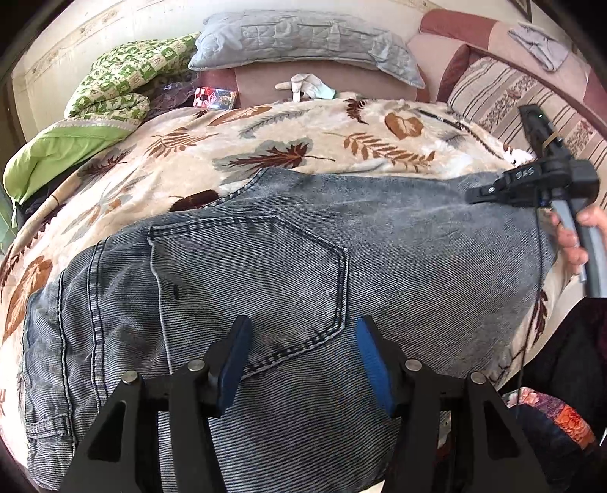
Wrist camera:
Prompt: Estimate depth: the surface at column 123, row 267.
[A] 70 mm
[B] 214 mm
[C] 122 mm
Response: [C] 122 mm

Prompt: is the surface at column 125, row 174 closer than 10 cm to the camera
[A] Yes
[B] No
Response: [B] No

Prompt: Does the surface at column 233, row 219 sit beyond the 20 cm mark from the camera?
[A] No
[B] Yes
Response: [A] No

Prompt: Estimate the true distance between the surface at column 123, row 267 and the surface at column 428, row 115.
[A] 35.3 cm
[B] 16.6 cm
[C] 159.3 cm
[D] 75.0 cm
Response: [D] 75.0 cm

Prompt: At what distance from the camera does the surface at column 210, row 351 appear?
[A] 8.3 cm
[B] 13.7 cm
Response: [A] 8.3 cm

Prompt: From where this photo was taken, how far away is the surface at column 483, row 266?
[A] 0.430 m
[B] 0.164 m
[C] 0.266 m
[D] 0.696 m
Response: [B] 0.164 m

